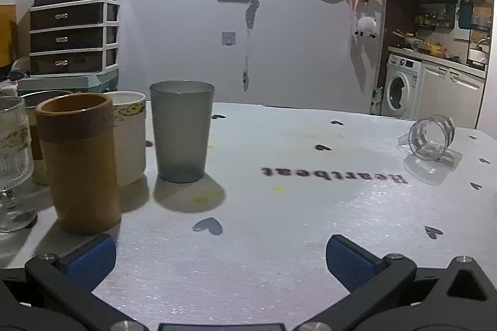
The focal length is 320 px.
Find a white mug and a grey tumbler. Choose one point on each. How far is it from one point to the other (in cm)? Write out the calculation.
White mug: at (130, 142), depth ≈ 33.5 cm
Grey tumbler: at (181, 131), depth ≈ 34.8 cm
Offset in the image plane ≈ 5.6 cm
Depth offset = 34.8 - 33.5 = 1.3 cm
Straight-line distance = sqrt(offset in the image plane^2 + depth offset^2) = sqrt(5.6^2 + 1.3^2) = 5.7 cm
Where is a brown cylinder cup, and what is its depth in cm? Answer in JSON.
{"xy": [80, 163], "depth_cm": 24.2}
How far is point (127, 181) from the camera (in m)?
0.35
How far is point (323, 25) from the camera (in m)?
1.15
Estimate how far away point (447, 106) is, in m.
1.95
